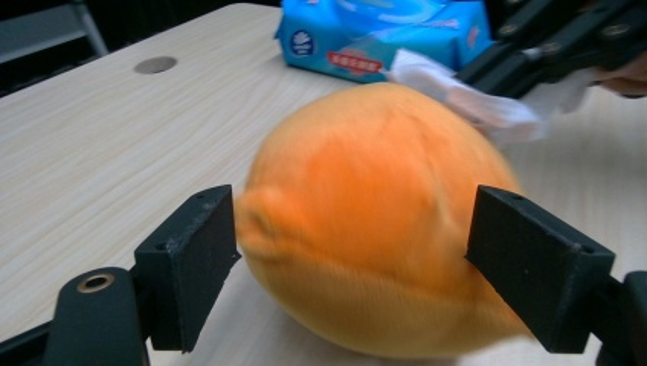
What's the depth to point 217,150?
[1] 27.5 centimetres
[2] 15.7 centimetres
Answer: 1
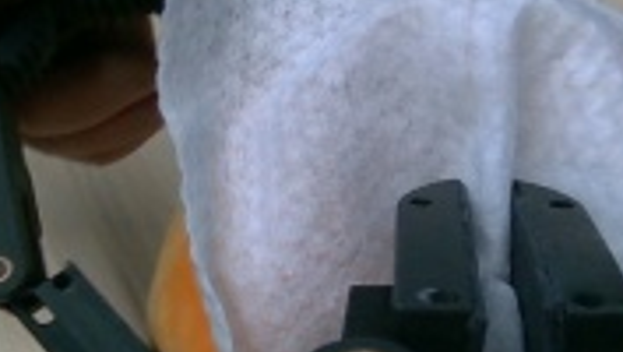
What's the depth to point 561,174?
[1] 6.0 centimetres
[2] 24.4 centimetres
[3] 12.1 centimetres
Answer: 3
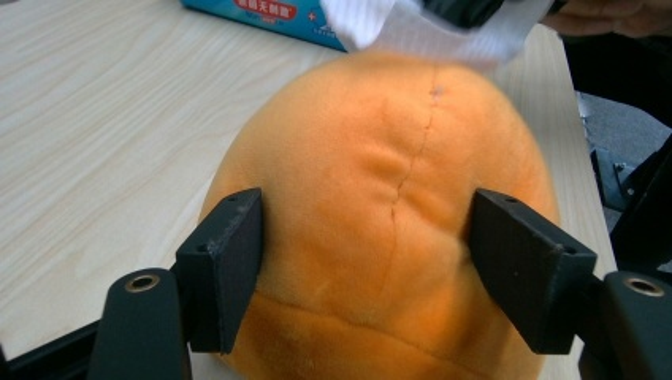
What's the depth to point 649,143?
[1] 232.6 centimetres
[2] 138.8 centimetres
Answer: 2
